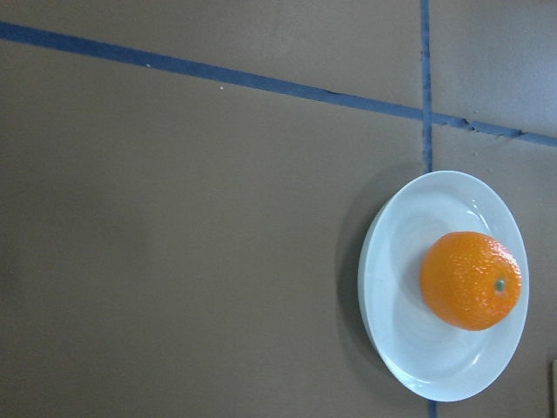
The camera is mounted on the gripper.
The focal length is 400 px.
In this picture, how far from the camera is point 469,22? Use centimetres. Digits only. 39.0
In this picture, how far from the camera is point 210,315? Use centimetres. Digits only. 26.7
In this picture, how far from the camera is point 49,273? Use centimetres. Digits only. 22.8
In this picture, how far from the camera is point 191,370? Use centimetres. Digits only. 25.9
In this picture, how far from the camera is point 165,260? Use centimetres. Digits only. 25.6
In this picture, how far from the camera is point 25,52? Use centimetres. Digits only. 22.8
